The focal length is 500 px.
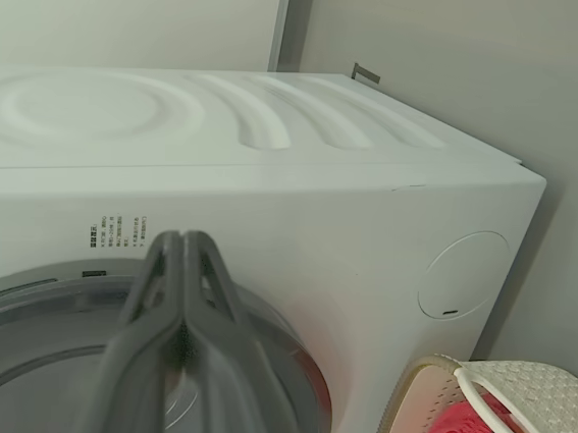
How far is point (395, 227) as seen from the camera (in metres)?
0.485

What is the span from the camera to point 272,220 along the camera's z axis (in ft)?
1.426

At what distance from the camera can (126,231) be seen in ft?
1.274

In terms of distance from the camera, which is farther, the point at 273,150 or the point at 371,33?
the point at 371,33

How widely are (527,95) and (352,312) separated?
31.2 centimetres

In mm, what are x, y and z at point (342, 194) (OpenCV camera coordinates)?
(42, -19, 450)

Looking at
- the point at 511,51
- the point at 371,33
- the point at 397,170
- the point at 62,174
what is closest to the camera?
the point at 62,174

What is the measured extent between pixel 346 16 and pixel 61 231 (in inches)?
30.40

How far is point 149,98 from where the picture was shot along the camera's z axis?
607 mm

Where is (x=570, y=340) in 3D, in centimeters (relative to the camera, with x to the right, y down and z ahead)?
(26.4, 12.1, 54.7)

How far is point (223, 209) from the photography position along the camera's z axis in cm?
41.4

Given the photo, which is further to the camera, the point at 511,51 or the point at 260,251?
the point at 511,51

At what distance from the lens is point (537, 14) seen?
608 mm

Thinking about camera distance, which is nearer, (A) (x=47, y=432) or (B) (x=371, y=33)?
(A) (x=47, y=432)

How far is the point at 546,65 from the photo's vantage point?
1.950 feet

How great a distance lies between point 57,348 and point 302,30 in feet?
2.982

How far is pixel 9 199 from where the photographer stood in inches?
13.87

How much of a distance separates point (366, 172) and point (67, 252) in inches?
10.81

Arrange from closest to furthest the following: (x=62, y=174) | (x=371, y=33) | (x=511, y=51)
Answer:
(x=62, y=174), (x=511, y=51), (x=371, y=33)

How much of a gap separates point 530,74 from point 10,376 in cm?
61.5

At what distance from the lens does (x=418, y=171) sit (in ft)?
1.660

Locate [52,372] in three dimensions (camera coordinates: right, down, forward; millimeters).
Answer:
(-215, 144, 420)

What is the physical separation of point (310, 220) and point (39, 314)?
241mm
